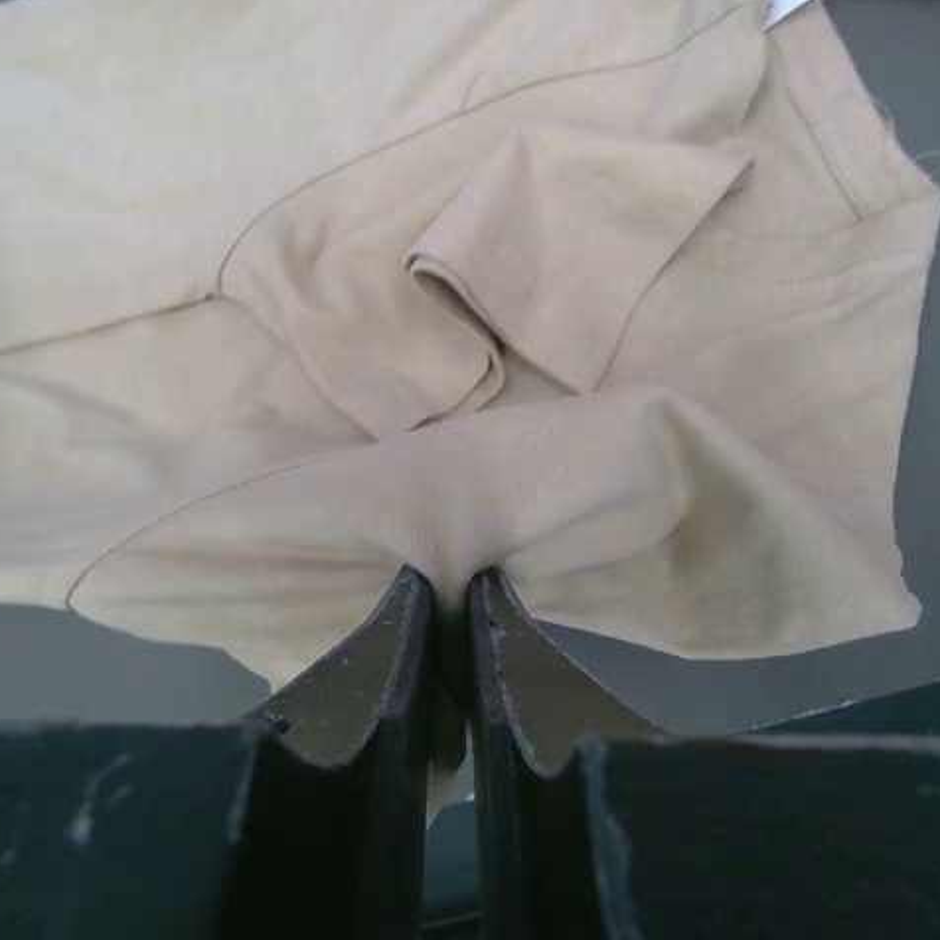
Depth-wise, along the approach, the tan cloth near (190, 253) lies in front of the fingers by 164mm.
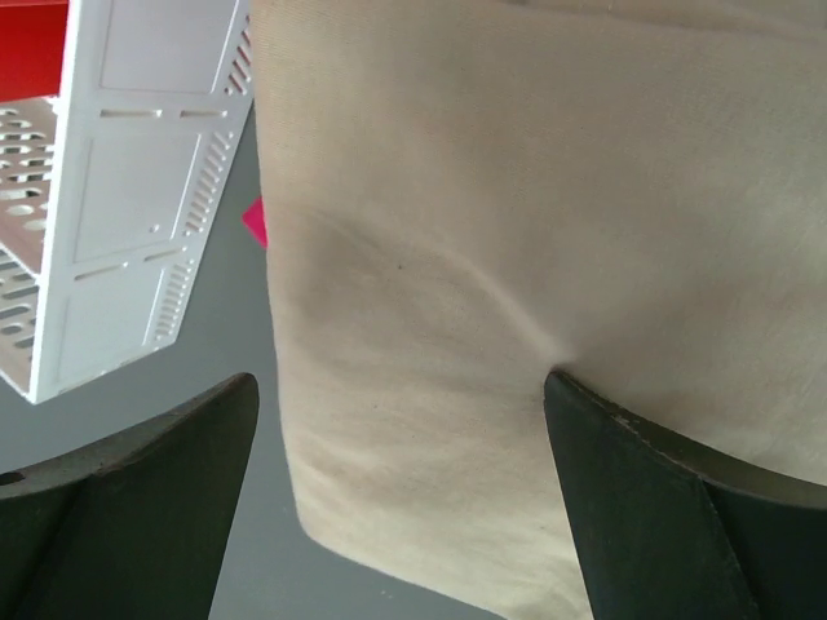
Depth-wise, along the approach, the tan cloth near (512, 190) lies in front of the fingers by 30mm.
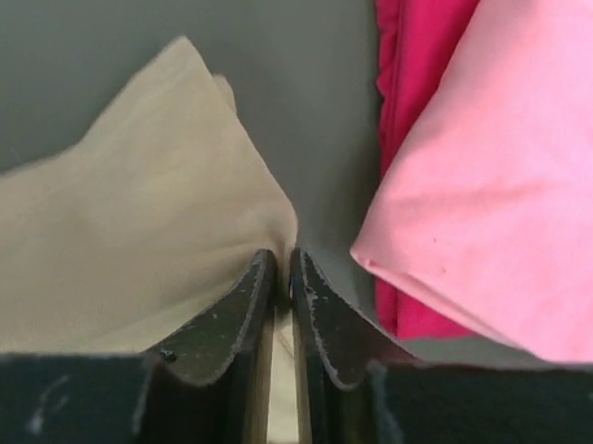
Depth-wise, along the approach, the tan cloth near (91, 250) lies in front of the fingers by 45mm.
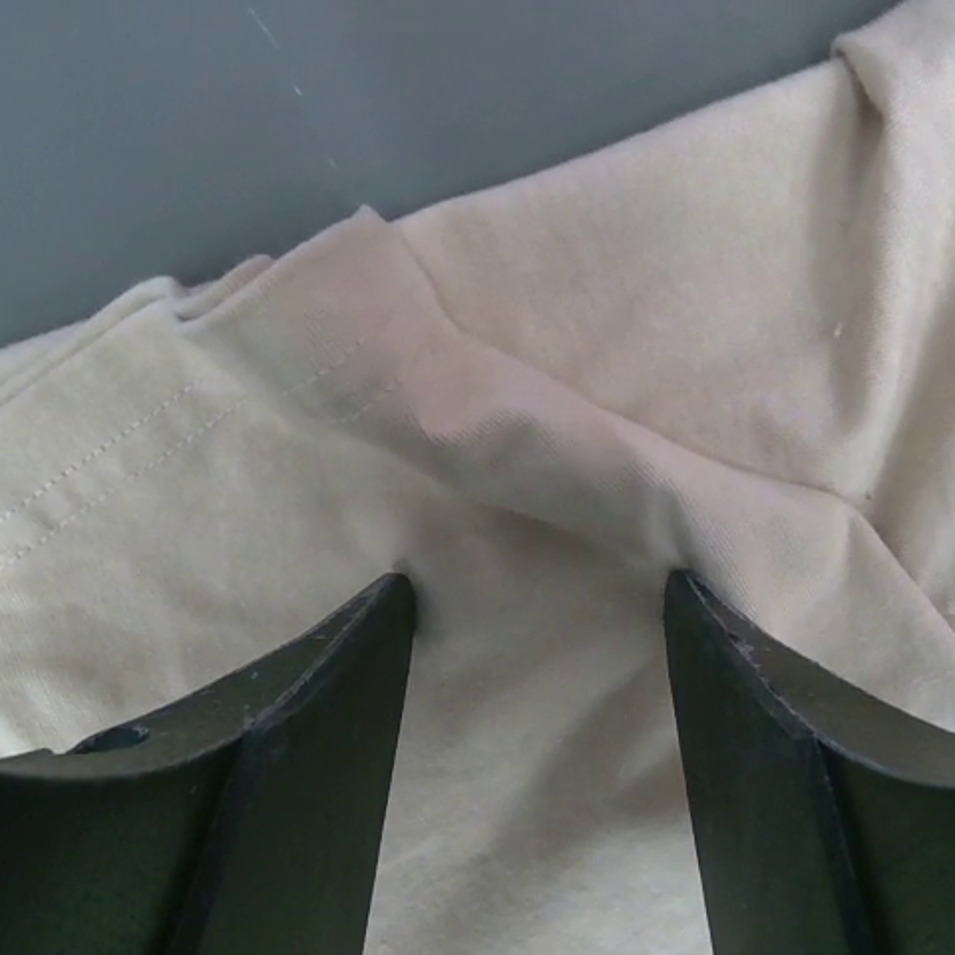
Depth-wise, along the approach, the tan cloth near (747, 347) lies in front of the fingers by 35mm.
